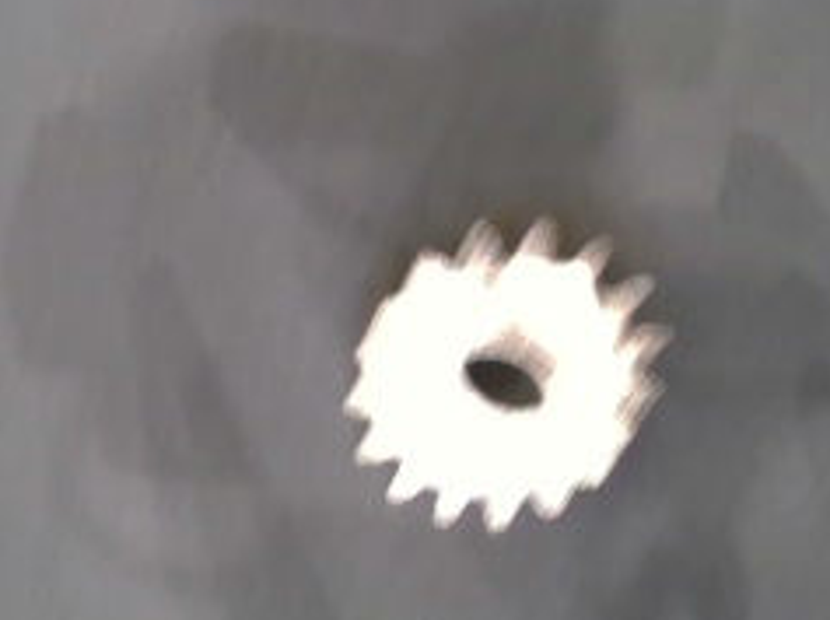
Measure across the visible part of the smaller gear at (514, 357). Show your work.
True span ≈ 4.3 cm
Edges: (431, 493), (578, 254)
Span in the image = √((578 − 431)² + (493 − 254)²) = 281 px
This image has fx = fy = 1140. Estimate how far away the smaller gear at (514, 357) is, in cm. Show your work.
Distance = focal length × true span / span in the image = 1140 × 4.3 / 281 = 17.4 cm
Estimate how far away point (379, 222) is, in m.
0.183
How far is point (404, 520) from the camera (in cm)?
20.2
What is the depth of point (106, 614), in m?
0.214
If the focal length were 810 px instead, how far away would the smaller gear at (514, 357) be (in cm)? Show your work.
Distance = focal length × true span / span in the image = 810 × 4.3 / 281 = 12.4 cm
